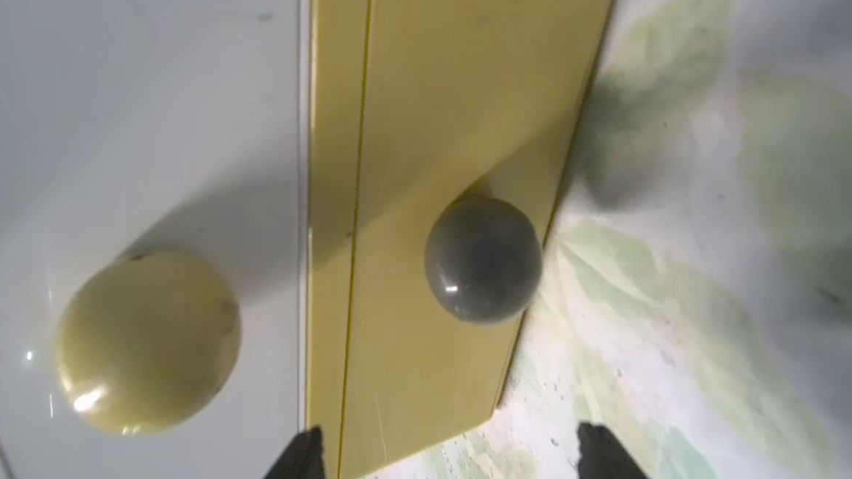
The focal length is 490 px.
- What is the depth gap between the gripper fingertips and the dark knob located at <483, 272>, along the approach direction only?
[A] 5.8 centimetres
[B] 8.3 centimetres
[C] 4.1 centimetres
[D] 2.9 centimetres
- D
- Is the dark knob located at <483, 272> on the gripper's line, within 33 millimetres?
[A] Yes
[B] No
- A
